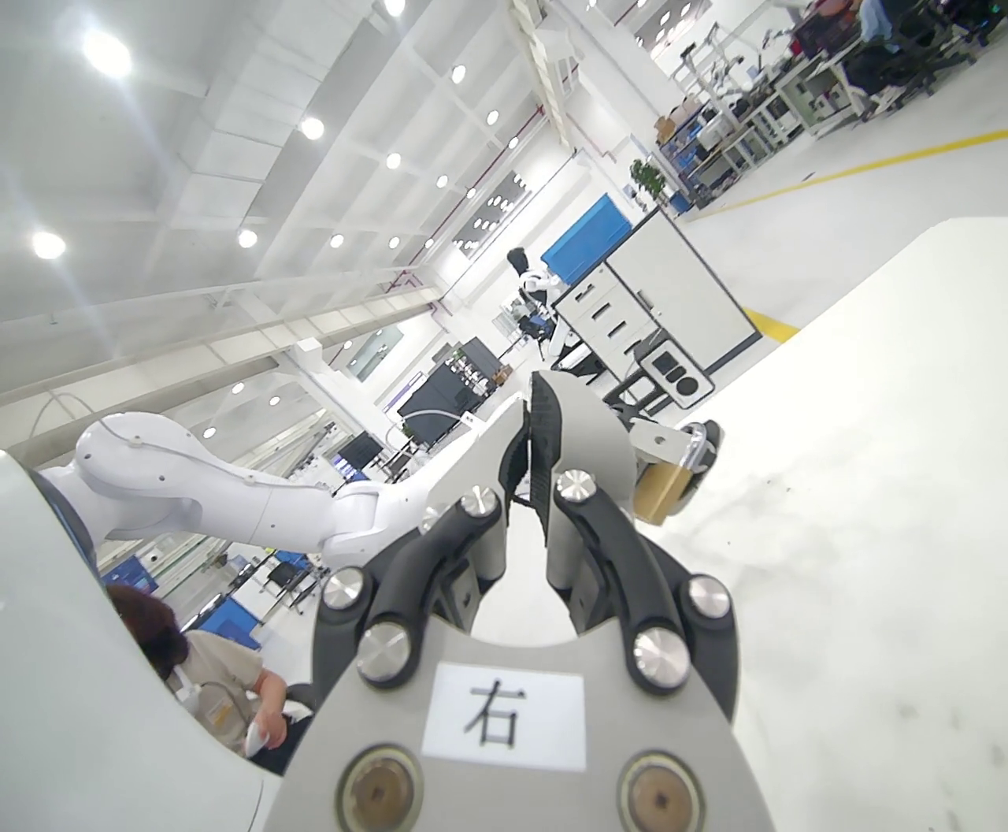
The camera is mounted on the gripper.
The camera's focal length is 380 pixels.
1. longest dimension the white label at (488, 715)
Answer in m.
At its longest, the white label at (488, 715) measures roughly 0.022 metres.
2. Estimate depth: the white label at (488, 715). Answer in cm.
The white label at (488, 715) has a depth from the camera of 5.0 centimetres.
